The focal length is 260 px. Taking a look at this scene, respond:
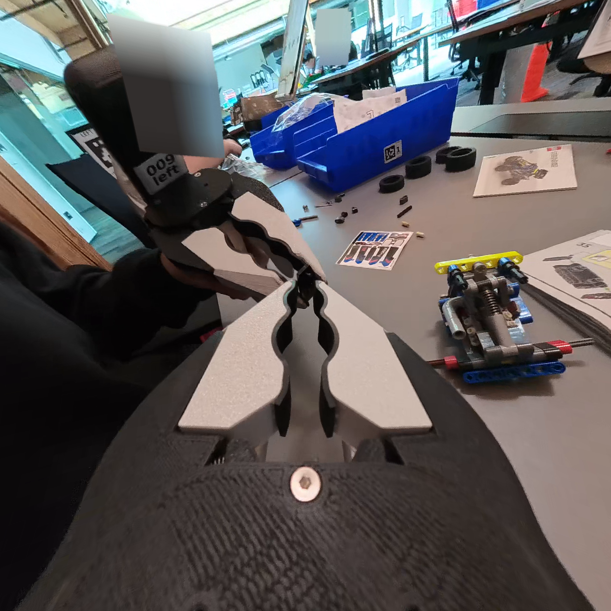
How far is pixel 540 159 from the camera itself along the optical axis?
0.37 metres

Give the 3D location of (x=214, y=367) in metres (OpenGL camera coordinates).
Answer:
(-0.028, -0.019, -0.080)

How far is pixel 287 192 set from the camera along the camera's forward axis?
64.4cm

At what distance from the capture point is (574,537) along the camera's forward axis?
0.407 ft

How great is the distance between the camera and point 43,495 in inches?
5.69

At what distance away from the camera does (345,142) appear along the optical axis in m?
0.47

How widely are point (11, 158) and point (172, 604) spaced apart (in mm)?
5401

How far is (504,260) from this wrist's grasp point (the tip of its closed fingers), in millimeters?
142

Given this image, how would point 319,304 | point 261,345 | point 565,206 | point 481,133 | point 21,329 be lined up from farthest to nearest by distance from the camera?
point 481,133
point 565,206
point 21,329
point 319,304
point 261,345

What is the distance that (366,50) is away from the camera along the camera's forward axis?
131.85 inches

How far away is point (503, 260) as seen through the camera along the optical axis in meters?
0.18

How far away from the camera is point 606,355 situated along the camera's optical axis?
0.17 meters

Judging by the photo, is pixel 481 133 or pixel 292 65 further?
pixel 292 65

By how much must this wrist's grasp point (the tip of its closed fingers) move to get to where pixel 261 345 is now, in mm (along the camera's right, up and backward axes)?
(-15, -28, 65)

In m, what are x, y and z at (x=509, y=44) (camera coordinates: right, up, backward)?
(1.128, 1.449, -1.421)

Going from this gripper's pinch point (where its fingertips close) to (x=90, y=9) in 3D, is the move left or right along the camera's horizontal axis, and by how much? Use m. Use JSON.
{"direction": "left", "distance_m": 3.063}

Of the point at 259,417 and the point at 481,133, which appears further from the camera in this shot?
the point at 481,133

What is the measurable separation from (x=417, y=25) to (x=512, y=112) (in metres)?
5.71

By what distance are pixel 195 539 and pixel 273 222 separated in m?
0.17

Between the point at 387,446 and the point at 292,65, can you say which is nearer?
the point at 387,446

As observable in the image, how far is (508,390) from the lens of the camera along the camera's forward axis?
0.18 meters

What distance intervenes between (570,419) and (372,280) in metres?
0.20

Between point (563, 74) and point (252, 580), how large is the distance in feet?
14.15

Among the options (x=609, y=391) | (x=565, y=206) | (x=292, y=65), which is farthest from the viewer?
(x=292, y=65)

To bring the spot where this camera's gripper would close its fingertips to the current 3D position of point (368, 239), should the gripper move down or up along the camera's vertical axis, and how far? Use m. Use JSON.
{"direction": "up", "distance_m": 0.081}

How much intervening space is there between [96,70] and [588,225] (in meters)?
0.42

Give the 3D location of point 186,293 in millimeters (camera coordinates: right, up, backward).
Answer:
(-135, 14, -290)
